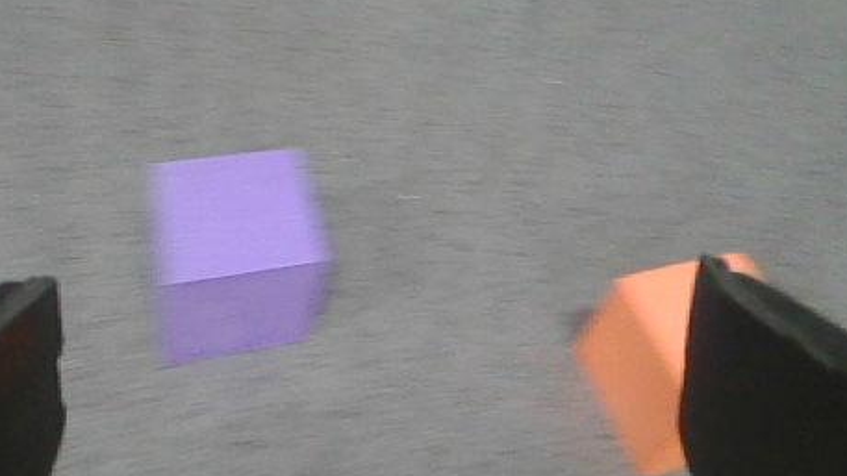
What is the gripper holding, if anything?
Nothing, as far as can be seen.
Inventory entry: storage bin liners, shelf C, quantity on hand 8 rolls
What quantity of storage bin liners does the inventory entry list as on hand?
The entry lists 8 rolls on hand.
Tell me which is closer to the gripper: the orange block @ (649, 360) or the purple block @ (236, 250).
the purple block
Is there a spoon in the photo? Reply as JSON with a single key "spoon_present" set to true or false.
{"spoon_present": false}
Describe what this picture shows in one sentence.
A purple block and an orange block sit on a grey surface, with dark gripper fingers at the left and right edges and the right finger covering part of the orange block.
